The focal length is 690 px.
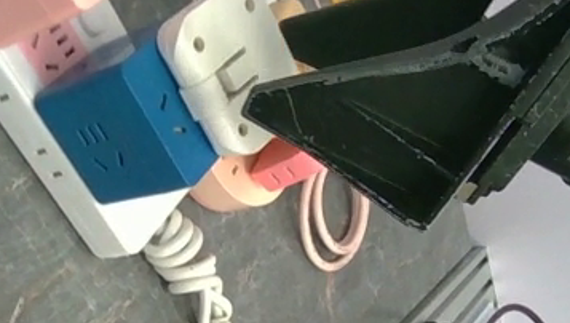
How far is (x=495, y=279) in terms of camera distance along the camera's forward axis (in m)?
0.870

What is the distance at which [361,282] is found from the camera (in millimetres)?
588

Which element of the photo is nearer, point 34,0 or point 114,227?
point 34,0

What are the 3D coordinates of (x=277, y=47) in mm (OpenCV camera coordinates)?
(-4, -50, 315)

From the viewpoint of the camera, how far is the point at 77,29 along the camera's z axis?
0.331 metres

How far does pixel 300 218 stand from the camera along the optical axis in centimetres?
50.8

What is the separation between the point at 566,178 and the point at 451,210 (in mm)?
513

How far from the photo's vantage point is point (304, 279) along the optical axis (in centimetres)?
51.4

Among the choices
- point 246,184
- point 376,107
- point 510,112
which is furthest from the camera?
point 246,184

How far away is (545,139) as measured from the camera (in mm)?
262

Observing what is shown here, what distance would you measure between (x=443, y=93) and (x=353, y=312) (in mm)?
363

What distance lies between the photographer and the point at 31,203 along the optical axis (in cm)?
32.5

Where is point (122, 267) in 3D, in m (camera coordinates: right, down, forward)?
(-0.088, 0.057, 0.365)

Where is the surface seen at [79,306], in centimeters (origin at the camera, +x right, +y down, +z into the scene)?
(-10.4, 7.3, 33.7)

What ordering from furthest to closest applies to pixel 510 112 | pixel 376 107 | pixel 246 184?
1. pixel 246 184
2. pixel 376 107
3. pixel 510 112

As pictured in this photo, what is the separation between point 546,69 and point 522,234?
26.22 inches

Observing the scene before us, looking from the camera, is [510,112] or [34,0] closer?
[510,112]

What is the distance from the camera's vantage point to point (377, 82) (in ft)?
0.792

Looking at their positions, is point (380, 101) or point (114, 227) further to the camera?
point (114, 227)

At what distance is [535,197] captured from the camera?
2.693ft

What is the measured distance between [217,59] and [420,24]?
91 mm

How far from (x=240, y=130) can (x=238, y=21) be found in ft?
0.148

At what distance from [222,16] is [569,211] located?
24.92 inches
